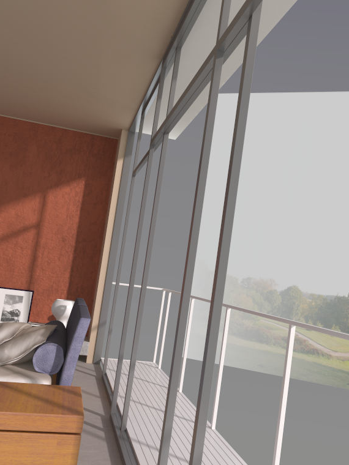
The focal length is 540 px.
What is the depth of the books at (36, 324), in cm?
713.3
